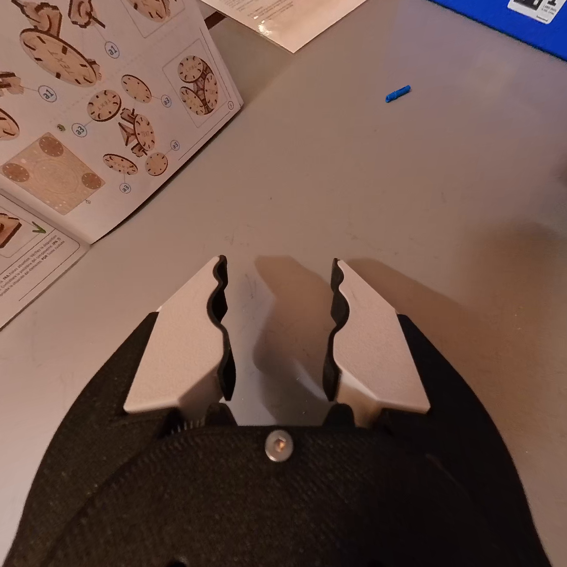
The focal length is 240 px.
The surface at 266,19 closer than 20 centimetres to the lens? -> No.
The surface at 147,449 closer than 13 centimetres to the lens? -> Yes.
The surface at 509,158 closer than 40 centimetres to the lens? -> Yes.
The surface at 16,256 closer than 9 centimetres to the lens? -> No.
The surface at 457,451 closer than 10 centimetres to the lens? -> Yes.
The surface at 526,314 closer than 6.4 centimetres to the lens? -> No.
